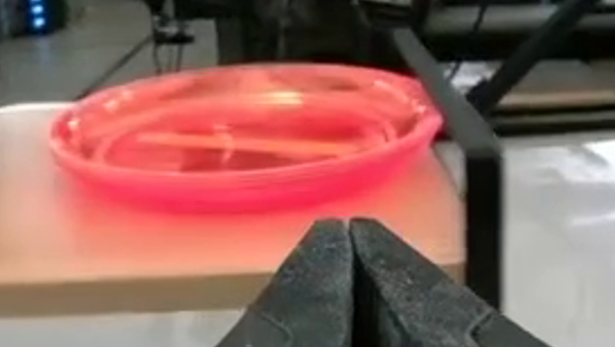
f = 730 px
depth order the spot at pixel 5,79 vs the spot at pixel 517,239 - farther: spot at pixel 5,79
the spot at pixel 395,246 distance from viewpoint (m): 0.095
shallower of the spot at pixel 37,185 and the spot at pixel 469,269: spot at pixel 469,269
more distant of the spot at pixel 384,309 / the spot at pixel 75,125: spot at pixel 75,125
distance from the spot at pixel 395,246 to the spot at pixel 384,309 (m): 0.018
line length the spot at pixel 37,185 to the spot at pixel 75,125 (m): 0.032
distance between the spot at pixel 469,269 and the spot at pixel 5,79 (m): 4.685
